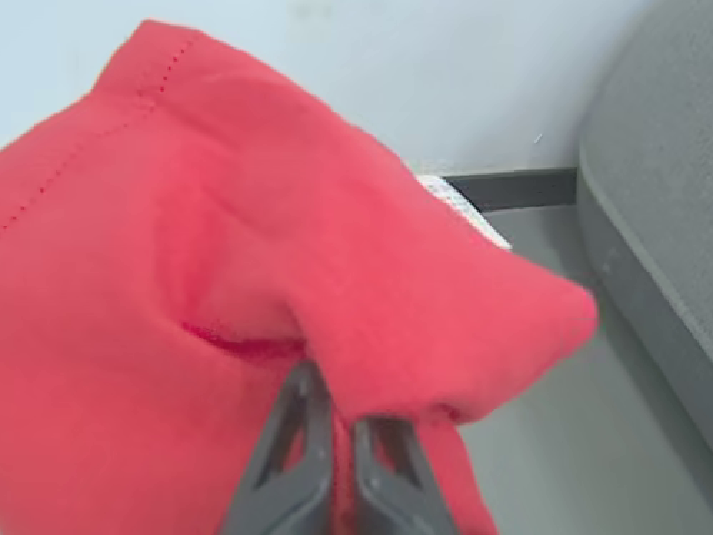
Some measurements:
**Find which of pixel column 485, row 133 and pixel column 705, row 348 lies farther from the camera.**
pixel column 485, row 133

**How far away does pixel column 443, row 73 sit from the point where this was shot in cm?**
roughly 57.2 cm

**Please compare pixel column 197, row 6 and pixel column 433, row 150 and say which is nearer to the camera.**
pixel column 197, row 6

**Tell me the distance between pixel column 443, row 73 and pixel column 485, row 133. I need it in cm.**
roughly 9.0 cm

**Does pixel column 642, row 518 sit beyond the 30 cm mark from the camera?**
yep

